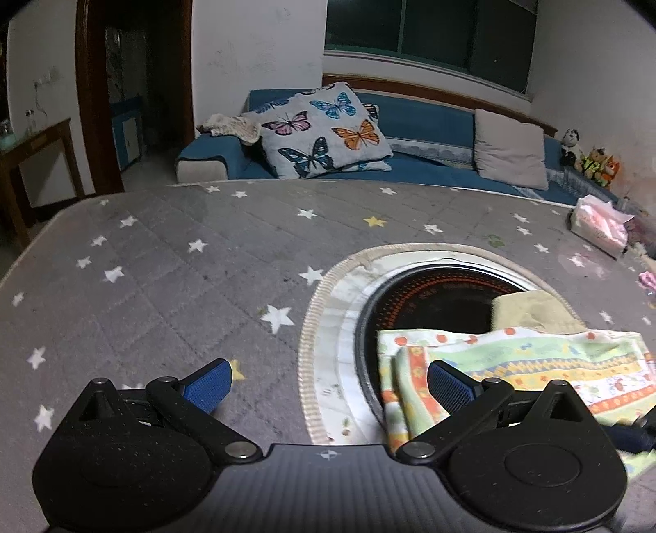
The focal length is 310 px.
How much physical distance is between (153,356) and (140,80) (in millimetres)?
3847

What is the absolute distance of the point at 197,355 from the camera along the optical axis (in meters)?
0.203

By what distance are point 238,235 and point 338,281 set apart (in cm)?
13.0

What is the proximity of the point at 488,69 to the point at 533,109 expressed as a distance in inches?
23.07

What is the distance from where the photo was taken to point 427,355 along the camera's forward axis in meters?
0.207

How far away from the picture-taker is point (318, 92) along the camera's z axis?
1327 mm

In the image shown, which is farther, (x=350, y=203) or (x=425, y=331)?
(x=350, y=203)

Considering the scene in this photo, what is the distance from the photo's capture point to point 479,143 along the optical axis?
5.263ft

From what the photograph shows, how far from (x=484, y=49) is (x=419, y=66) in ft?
2.743

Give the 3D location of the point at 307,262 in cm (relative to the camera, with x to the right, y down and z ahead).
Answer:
(-2.2, -2.5, 29.3)

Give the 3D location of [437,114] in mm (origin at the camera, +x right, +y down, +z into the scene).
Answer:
(647, -1048, 1539)

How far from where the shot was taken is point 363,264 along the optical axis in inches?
11.77

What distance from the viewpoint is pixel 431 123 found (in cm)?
157.1

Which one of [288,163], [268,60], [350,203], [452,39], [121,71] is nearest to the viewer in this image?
[350,203]

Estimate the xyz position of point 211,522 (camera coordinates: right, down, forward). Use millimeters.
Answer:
(-20, 39, 37)

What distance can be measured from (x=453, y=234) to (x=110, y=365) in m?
0.391

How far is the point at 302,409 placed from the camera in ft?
0.593

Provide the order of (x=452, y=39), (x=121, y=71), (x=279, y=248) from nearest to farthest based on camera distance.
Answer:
1. (x=279, y=248)
2. (x=452, y=39)
3. (x=121, y=71)

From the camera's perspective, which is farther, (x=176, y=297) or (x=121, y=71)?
(x=121, y=71)

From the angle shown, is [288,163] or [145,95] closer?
[288,163]

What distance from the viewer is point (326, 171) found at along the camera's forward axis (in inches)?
50.76

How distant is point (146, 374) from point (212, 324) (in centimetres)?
6.7

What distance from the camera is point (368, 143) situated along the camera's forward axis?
1.338 m
